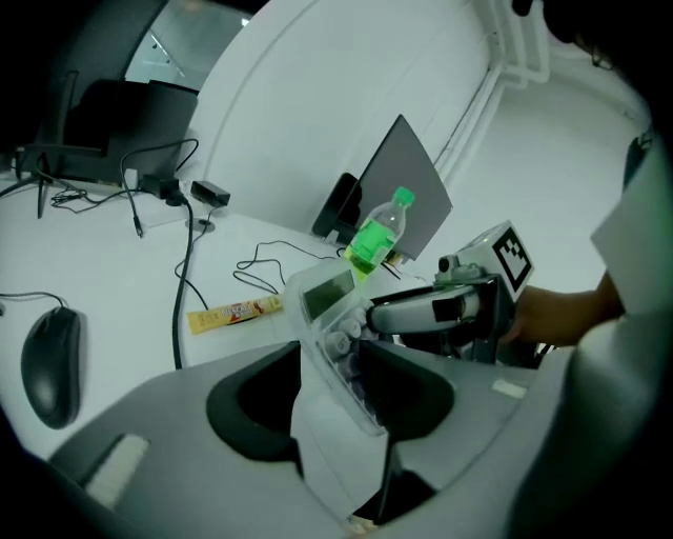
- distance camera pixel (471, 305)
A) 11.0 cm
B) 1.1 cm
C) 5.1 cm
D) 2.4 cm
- A)
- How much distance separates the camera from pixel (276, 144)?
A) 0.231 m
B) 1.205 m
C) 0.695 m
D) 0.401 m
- D)
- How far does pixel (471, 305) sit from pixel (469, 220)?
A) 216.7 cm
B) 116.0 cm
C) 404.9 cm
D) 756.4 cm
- B)
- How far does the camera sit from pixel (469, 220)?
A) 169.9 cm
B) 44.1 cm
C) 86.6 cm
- C)
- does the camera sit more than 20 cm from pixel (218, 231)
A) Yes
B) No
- A)
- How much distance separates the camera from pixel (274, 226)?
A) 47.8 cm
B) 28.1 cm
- A)
